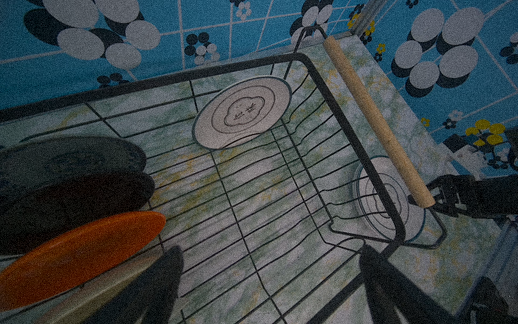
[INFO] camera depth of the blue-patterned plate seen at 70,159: 22.1 cm.
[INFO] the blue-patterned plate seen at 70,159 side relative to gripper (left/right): Left.
